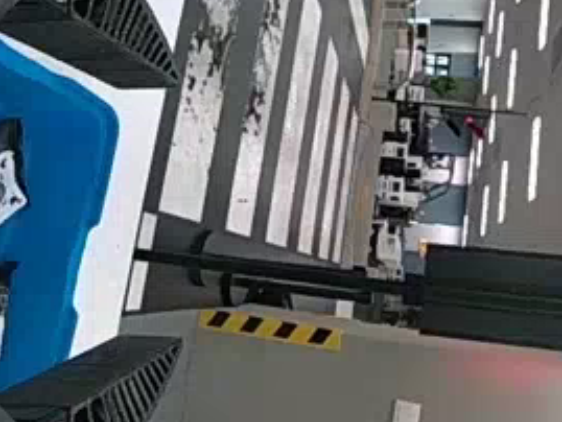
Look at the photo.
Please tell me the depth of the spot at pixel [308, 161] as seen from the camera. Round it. 4.29 metres
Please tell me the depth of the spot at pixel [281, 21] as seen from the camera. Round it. 3.16 metres
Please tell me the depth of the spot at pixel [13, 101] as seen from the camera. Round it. 0.44 metres
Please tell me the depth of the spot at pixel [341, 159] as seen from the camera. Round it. 5.87 metres
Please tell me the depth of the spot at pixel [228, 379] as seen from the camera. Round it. 2.42 metres
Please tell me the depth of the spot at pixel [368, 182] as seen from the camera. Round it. 7.65 metres
